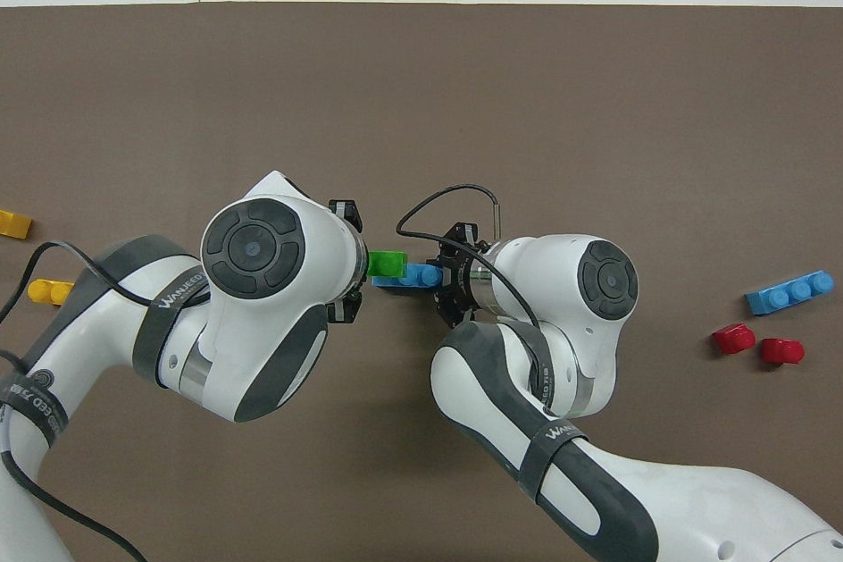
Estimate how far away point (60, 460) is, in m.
0.822
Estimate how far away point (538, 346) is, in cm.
54.0
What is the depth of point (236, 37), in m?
0.894
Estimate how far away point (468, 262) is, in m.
0.693
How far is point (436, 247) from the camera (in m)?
0.864
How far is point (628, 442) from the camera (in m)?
0.838
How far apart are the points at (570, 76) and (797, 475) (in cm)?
63.1
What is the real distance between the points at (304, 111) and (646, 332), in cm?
58.0
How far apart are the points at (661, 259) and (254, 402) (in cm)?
60.9
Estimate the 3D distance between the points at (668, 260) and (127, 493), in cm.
80.0
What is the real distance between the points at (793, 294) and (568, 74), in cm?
42.9
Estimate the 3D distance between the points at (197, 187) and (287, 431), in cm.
36.6
